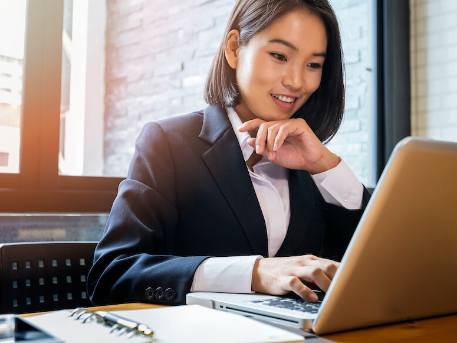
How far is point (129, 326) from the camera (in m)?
0.547
